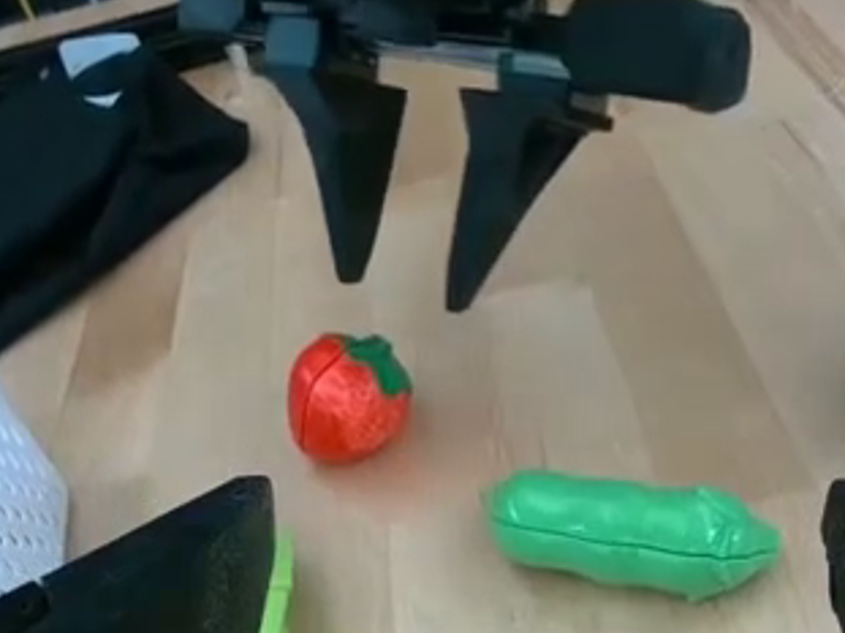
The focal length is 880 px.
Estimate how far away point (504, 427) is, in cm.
32.7
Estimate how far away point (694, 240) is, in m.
0.381
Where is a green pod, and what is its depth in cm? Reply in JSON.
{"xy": [672, 539], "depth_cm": 25.3}
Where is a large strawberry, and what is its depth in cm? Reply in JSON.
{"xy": [346, 376], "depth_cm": 30.7}
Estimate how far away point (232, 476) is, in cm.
33.7
